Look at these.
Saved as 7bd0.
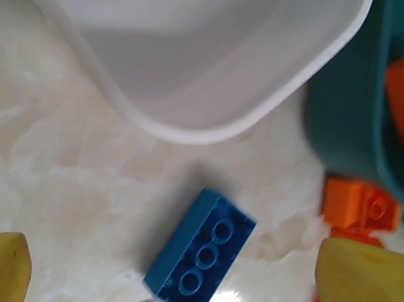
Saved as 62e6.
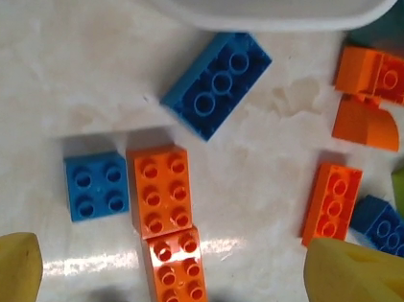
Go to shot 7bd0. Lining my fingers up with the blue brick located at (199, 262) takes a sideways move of 1.4 cm to the right.
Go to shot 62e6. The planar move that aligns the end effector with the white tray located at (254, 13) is 3.7 cm to the right and 3.9 cm up.
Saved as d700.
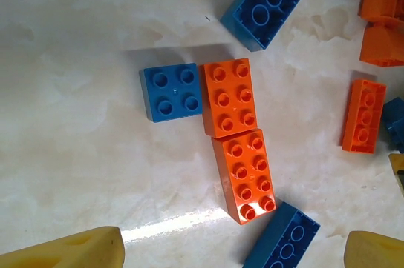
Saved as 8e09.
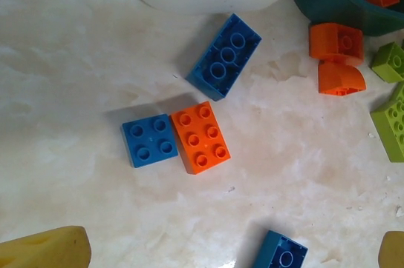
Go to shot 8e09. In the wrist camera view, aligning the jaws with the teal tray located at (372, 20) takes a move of 12.7 cm to the right and 5.2 cm up.
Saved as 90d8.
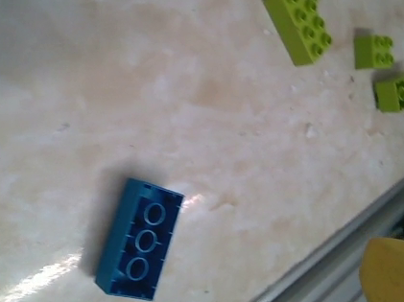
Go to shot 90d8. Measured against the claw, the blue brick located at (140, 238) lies left.
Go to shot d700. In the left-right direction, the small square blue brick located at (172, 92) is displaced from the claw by 3.7 cm to the left.
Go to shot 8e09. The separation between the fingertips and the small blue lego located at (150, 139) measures 12.6 cm.
